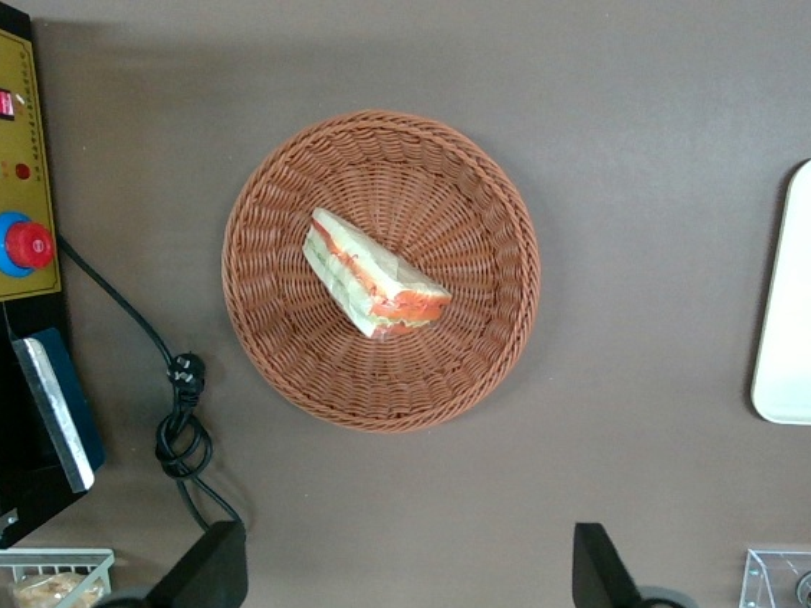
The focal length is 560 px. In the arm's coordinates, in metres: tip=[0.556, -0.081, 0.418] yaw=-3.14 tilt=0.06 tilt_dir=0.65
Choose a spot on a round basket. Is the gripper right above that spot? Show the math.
Round basket: at (399, 173)
Going straight down, the gripper lands at: (460, 323)
Gap right in the image ≈ -0.056 m
Gap up in the image ≈ 0.145 m
Image right, in the arm's axes = (cos(yaw), sin(yaw)) = (cos(-3.14), sin(-3.14)) = (-1.000, -0.002)
Image up, in the arm's axes = (-sin(yaw), cos(yaw)) = (0.002, -1.000)
Move = gap right × image right + gap up × image up = -0.056 × (-1.000, -0.002) + 0.145 × (0.002, -1.000) = (0.056, -0.145) m
Target = tip + move = (0.556, -0.081) + (0.056, -0.145) = (0.612, -0.226) m
Distance to move = √(0.056² + (-0.145)²) = 0.155 m
Lined up (within 0.02 m)? 0.155 ≥ 0.02, so no
